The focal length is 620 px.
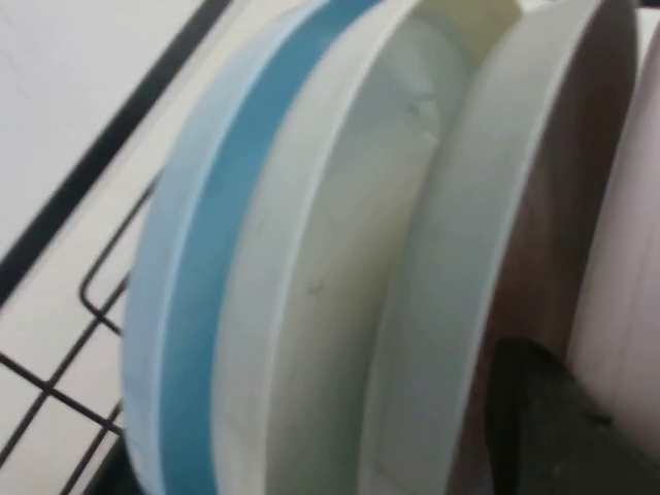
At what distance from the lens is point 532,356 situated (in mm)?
105

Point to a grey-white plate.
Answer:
(411, 257)

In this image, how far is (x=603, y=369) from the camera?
0.310 feet

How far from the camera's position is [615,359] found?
0.093 meters

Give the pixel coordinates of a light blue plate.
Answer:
(197, 268)

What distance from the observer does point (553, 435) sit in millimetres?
80

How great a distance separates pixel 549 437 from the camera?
80 mm

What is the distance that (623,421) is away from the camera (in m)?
0.096
